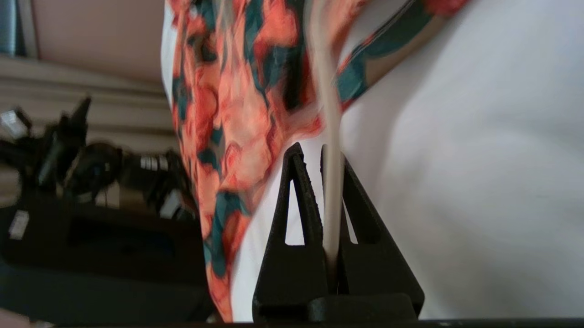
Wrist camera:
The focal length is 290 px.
**For pixel (211, 76) and pixel (284, 15), which is farther from the camera?**
pixel (211, 76)

**Depth estimate for pixel (217, 270), please. I need it in centimeters. Leave out the unit.**
28.6

**Compared with pixel (50, 272), is pixel (248, 272) closer to the camera? Reply YES or NO.**
YES

**How far does pixel (248, 272) sit from pixel (211, 76) (centimeters)? Leave out the unit.**
23.4

**What's the distance to pixel (491, 90) from the camera position (centimeters)? Leave out the unit.**
8.1

**Pixel (75, 282) is how far from the camera (centimeters)? Leave out the unit.**
34.8

**If I drew a straight line from pixel (491, 90) to pixel (284, 15), how long would it be (centimeters)? Leave out the unit.**
13.4

